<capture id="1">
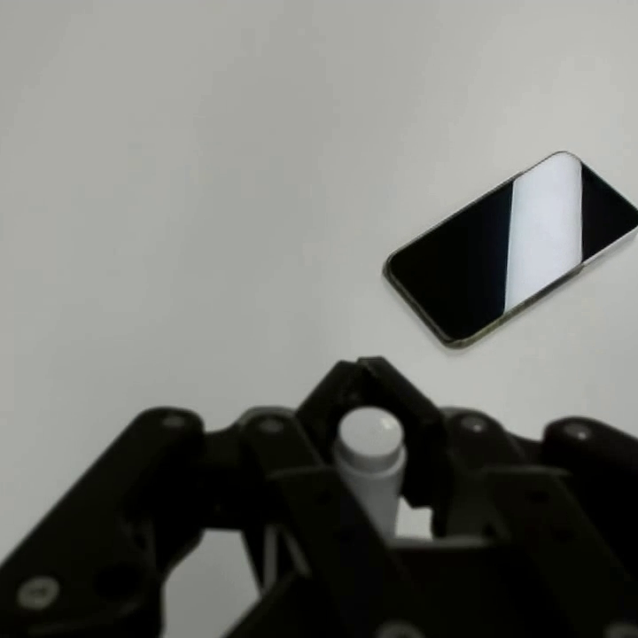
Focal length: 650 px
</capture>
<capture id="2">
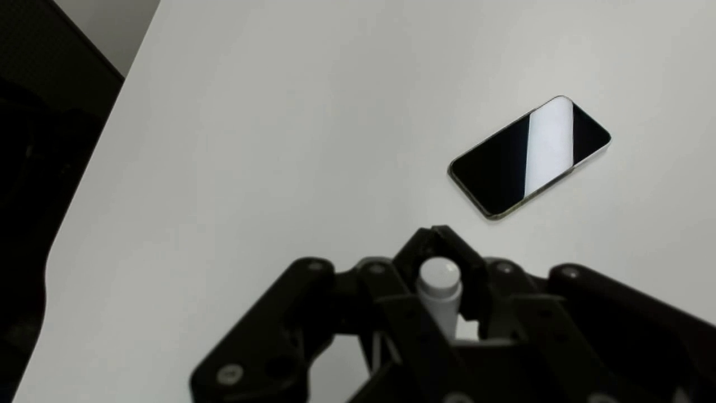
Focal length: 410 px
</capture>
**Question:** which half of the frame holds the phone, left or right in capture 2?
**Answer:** Right

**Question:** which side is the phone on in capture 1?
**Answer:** Right

